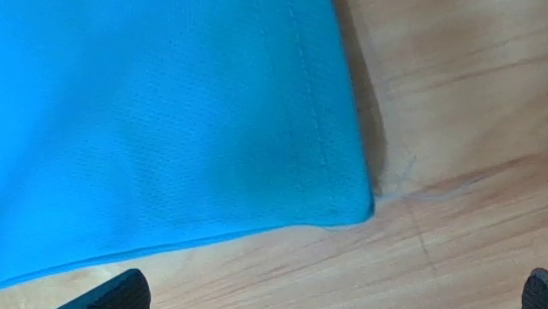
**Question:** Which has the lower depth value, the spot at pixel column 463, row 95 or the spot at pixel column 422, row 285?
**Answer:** the spot at pixel column 463, row 95

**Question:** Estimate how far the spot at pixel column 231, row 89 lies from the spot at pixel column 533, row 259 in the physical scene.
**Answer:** about 94 millimetres

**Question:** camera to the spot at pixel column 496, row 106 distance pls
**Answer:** about 156 millimetres

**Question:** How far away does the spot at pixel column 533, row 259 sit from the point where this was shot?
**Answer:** about 171 millimetres

